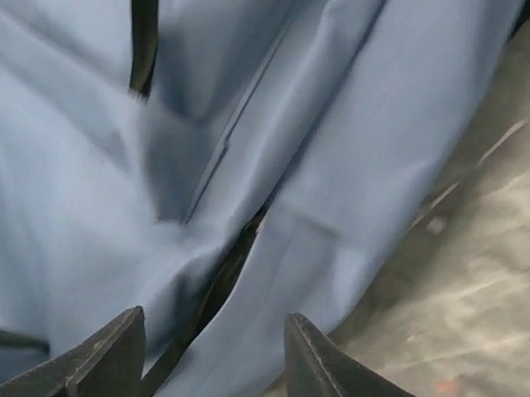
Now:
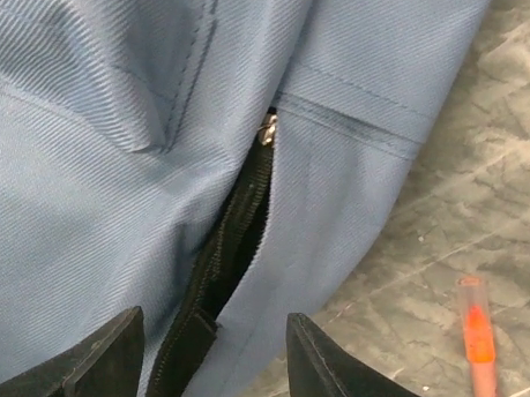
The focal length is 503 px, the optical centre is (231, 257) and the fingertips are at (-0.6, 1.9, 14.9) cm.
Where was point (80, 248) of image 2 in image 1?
[124, 277]
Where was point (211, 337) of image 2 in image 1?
[182, 357]
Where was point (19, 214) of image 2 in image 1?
[96, 245]
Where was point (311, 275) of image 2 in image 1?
[271, 338]
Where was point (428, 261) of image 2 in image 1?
[414, 360]
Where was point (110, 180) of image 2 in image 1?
[149, 236]
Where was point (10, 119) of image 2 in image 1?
[103, 184]
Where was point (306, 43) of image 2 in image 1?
[295, 170]
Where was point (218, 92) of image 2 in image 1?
[222, 193]
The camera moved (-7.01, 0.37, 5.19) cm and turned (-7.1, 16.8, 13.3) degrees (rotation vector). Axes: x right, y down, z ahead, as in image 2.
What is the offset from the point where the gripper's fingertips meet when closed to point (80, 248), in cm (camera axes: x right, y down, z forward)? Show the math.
Match in image 1: (124, 277)
Lens distortion: small
Corrected for the turn = (124, 277) rotated by (7.1, -16.8, -13.3) degrees = (-43, 259)
Disparity in x = -43 - 80 = -123 px
Pixels from centre = -43 - 231 = -274 px
Depth = (focal length × move right - pixels from centre × move ahead) / disparity = (503 × (-7.01) - (-274) × 5.19) / (-123) = (-3526.03 - (-1422.06)) / (-123) = -2103.97 / (-123) = 17.1 cm
Right of the camera = (x - centre x) × depth / focal length = (80 - 231) × 17.1 / 503 = -5.1 cm
Down from the camera = (y - centre y) × depth / focal length = (248 - 257) × 17.1 / 503 = -0.3 cm
Offset = (right, down, depth) - fingertips = (-5.1, -0.3, 17.1) - (-0.6, 1.9, 14.9) = (-4.5, -2.2, 2.2) cm
If I closed now, would that point be between the fingertips? no
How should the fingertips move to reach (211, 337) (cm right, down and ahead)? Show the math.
Match in image 1: (182, 357)
Lens distortion: small
Corrected for the turn = (182, 357) rotated by (7.1, -16.8, -13.3) degrees = (47, 325)
Disparity in x = 47 - 211 = -164 px
Pixels from centre = 47 - 231 = -184 px
Depth = (focal length × move right - pixels from centre × move ahead) / disparity = (503 × (-7.01) - (-184) × 5.19) / (-164) = (-3526.03 - (-954.96)) / (-164) = -2571.07 / (-164) = 15.7 cm
Right of the camera = (x - centre x) × depth / focal length = (211 - 231) × 15.7 / 503 = -0.6 cm
Down from the camera = (y - centre y) × depth / focal length = (337 - 257) × 15.7 / 503 = 2.5 cm
Offset = (right, down, depth) - fingertips = (-0.6, 2.5, 15.7) - (-0.6, 1.9, 14.9) = (0.0, 0.6, 0.8) cm
If I closed now, would that point be between the fingertips? maybe
